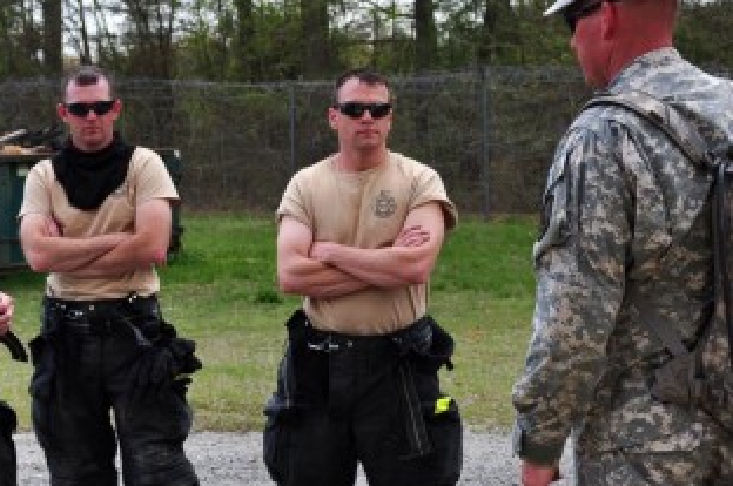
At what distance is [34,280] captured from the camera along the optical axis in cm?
1636

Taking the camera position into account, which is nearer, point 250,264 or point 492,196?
point 250,264

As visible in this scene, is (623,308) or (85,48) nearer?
(623,308)

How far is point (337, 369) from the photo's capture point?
16.3 ft

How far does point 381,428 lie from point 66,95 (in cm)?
196

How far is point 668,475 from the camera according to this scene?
10.5 feet

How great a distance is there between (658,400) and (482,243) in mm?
15468

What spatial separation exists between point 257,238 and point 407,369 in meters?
15.2

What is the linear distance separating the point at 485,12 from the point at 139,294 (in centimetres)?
2545

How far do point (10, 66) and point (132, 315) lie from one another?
27.7 meters

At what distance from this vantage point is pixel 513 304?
574 inches

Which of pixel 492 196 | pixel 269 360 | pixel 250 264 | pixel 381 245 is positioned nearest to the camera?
pixel 381 245

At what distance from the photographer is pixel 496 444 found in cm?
817

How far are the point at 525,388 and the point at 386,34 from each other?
92.5 feet

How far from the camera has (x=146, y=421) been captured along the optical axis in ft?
18.0

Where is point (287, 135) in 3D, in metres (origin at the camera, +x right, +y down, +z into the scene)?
(-1.32, -1.84, 22.92)

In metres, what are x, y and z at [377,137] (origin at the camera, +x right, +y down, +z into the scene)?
(0.04, -0.41, 5.14)

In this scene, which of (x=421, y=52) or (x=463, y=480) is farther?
(x=421, y=52)

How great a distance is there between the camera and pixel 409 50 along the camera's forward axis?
3052cm

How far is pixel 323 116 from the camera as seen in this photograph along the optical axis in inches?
897

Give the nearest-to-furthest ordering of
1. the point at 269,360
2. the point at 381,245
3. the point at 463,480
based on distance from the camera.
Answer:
1. the point at 381,245
2. the point at 463,480
3. the point at 269,360

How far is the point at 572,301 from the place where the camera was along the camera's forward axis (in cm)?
312

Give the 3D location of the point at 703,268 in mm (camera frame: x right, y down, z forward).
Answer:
(834, 64, 3235)
